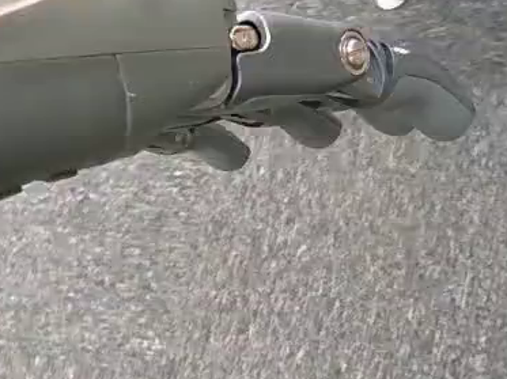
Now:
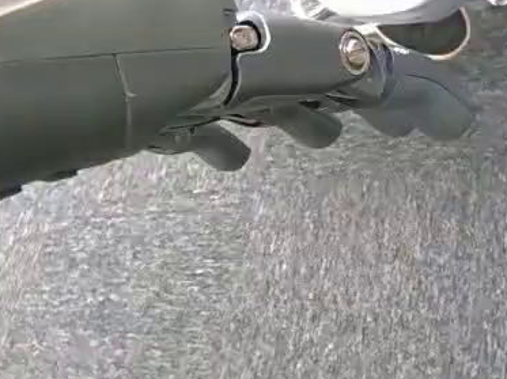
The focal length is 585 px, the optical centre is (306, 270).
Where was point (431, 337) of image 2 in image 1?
[399, 242]
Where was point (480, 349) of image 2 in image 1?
[443, 253]
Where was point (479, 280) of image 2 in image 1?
[447, 190]
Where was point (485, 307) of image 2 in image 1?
[451, 215]
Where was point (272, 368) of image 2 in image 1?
[247, 268]
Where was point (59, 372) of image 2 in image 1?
[38, 268]
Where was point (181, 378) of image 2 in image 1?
[159, 275]
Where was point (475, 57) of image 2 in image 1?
out of view
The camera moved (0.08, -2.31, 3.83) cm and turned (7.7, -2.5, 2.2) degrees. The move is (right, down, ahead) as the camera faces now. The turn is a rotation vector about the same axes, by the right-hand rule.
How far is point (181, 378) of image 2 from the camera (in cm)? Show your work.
Same point in image 1: (159, 275)
Lens distortion: small
With the camera's turn undone = (159, 275) rotated by (-7.7, 2.5, -2.2) degrees = (186, 359)
Shift in y = 359 - 378 = -19 px
Pixels from centre = 359 - 270 = 89 px
Depth = (focal length * move down - pixels from centre * move ahead) / shift = (585 * (-2.31) - 89 * 3.83) / (-19) = (-1351.35 - 340.87) / (-19) = -1692.22 / (-19) = 89.1 cm
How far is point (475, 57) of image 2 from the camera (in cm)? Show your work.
Same point in image 1: out of view, so can't triangulate
Depth by eye: about 87.8 cm
